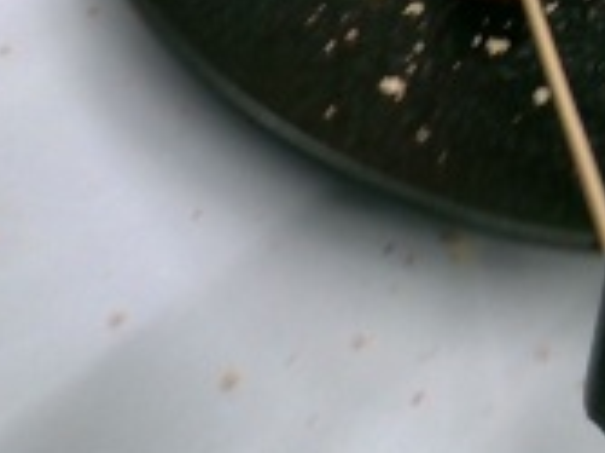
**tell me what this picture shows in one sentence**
a blurry close-up of part of a dark round dish with pale crumbs in it and a thin wooden stick across its edge, sitting on a whitish surface dotted with more crumbs.

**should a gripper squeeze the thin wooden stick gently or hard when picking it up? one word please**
gently

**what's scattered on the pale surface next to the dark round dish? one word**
crumbs

**Which one is more in the foreground, the skewer at [563, 110] or the surface at [226, 425]?**
the surface at [226, 425]

